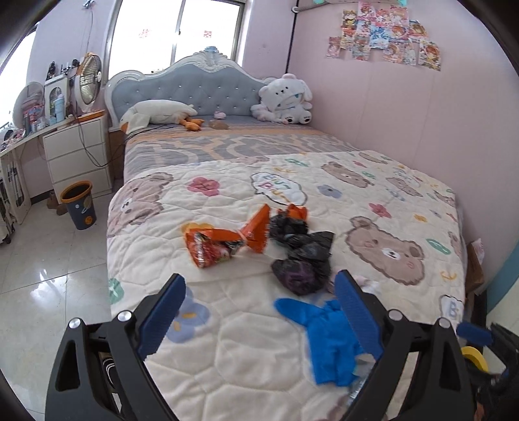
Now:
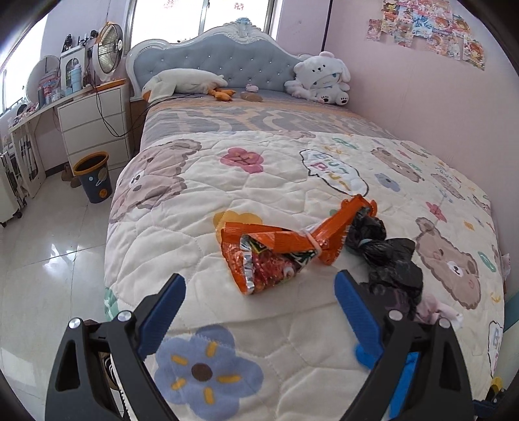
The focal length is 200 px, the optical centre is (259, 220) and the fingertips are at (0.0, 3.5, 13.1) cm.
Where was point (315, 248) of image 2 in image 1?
[242, 239]
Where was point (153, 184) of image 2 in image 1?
[140, 208]
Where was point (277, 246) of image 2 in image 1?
[214, 236]
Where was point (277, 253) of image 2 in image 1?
[216, 241]
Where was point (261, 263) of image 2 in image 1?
[206, 247]
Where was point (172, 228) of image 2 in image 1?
[155, 235]
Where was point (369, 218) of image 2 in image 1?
[291, 219]
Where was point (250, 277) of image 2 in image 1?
[201, 256]
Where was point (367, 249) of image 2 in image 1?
[289, 241]
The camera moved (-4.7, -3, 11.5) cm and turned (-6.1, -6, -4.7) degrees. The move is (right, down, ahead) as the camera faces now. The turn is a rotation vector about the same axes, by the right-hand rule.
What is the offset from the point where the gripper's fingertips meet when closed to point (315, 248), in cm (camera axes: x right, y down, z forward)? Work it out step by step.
In image 1: (242, 239)
Lens distortion: small
Corrected for the turn = (242, 239) rotated by (6.1, 6, 4.7) degrees = (262, 217)
Shift in x = 262 - 315 = -53 px
Pixels from centre = 262 - 259 = 3 px
Depth = (focal length * move right - pixels from centre * move ahead) / shift = (200 * (-4.7) - 3 * 11.5) / (-53) = (-940 - 34.5) / (-53) = -974.5 / (-53) = 18.4 cm
Right of the camera: about 5.3 cm
Down from the camera: about 2.7 cm
Offset = (right, down, depth) - fingertips = (5.3, 2.7, 18.4) - (0.0, 3.5, 13.1) = (5.3, -0.8, 5.3) cm
Between the fingers? no
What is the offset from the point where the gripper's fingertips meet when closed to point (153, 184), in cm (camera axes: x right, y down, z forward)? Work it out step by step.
In image 1: (140, 208)
Lens distortion: too large to triangulate
Depth: about 27.0 cm
Right of the camera: about -16.1 cm
Down from the camera: about -5.5 cm
Offset = (right, down, depth) - fingertips = (-16.1, -5.5, 27.0) - (0.0, 3.5, 13.1) = (-16.1, -9.0, 13.9) cm
Between the fingers? no
